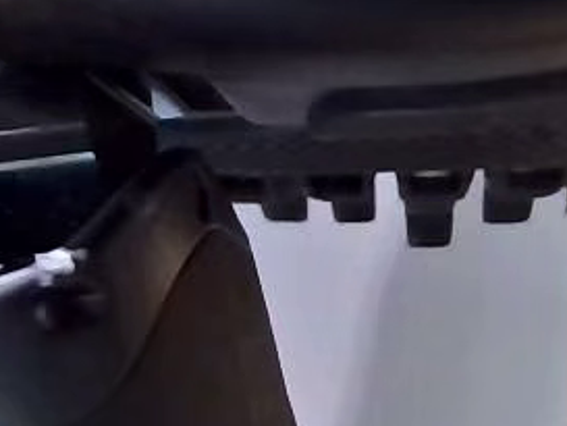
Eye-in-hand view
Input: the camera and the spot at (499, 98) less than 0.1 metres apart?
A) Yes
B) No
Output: A) Yes
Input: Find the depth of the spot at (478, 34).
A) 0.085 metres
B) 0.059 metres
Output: B) 0.059 metres
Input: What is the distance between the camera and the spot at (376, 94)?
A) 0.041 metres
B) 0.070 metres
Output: B) 0.070 metres
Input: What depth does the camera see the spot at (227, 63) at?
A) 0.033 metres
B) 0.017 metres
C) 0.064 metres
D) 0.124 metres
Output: C) 0.064 metres
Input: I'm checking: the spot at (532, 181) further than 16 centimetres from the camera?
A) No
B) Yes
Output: A) No
